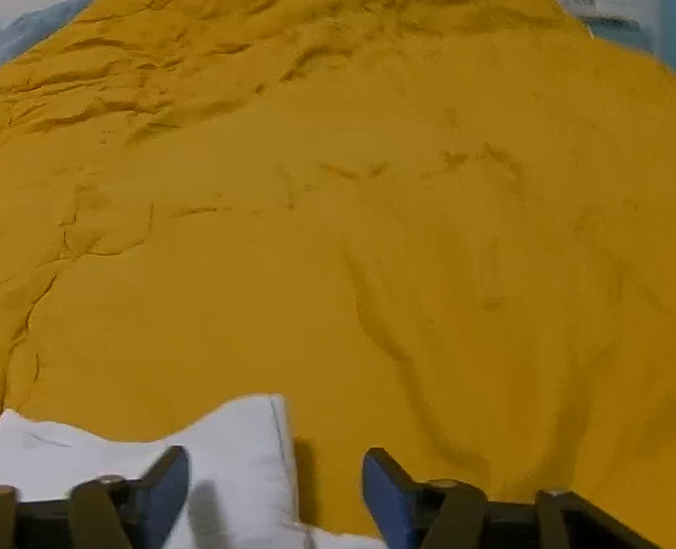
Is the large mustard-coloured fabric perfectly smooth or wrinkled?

It is wrinkled, with creases in several places.

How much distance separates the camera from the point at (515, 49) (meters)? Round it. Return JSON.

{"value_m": 0.65}

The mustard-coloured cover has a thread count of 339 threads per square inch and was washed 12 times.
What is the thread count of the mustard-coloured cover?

339 threads per square inch

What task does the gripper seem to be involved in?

It seems to be handling or arranging a white cloth on a bed.

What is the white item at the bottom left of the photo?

A piece of white fabric

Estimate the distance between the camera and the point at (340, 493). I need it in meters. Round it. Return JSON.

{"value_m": 0.15}

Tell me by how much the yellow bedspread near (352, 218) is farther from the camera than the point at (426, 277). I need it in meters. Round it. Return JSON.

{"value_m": 0.06}

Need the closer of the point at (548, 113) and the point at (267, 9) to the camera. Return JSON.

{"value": "point at (548, 113)"}

